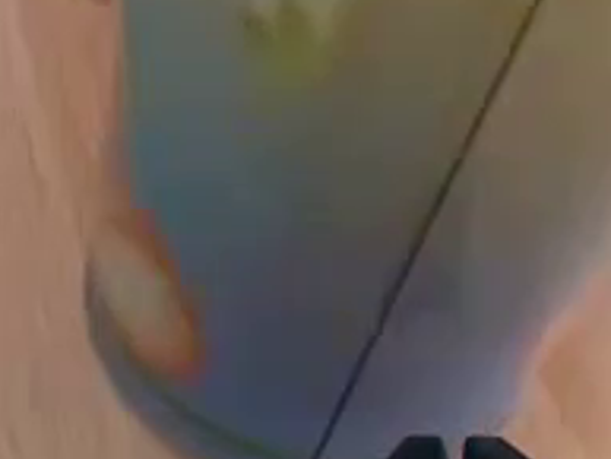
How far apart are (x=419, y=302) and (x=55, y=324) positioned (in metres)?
0.059

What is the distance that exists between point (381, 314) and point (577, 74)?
3.7 centimetres

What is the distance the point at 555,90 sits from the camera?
9.1 centimetres

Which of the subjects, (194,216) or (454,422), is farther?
(454,422)

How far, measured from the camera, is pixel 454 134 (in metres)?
0.095

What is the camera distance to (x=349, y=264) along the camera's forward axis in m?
0.109

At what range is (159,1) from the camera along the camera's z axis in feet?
0.337

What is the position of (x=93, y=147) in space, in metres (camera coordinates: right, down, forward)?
(-0.033, -0.013, 0.168)

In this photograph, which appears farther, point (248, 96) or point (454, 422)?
point (454, 422)

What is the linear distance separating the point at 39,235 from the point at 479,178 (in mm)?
79

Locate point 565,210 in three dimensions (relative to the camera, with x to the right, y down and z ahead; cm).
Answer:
(2.7, -0.2, 10.3)

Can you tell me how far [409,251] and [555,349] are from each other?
0.063 meters

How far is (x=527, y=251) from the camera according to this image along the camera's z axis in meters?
0.107

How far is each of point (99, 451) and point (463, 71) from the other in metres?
0.076

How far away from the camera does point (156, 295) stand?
0.417 ft

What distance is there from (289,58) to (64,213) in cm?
7.3

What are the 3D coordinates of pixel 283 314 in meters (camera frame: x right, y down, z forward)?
(-0.002, 0.010, 0.117)

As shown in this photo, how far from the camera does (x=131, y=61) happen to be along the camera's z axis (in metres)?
0.112

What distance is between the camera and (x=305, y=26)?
3.62 inches

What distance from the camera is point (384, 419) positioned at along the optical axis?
0.425ft
